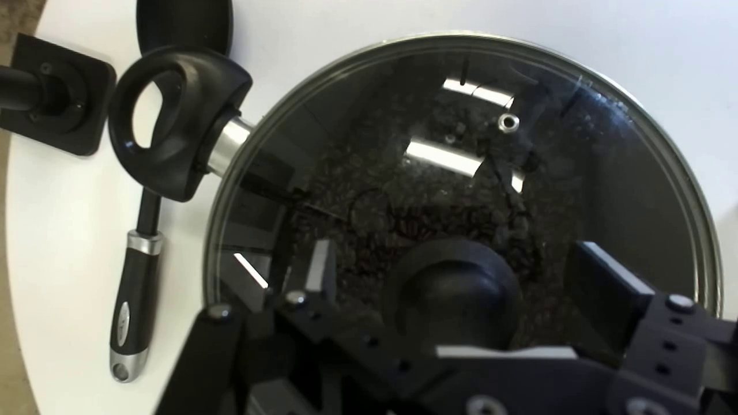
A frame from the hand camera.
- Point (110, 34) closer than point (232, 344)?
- nope
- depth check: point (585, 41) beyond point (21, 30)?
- nope
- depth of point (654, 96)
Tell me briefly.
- 295 mm, roughly.
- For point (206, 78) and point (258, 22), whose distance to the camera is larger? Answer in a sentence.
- I'd go with point (258, 22).
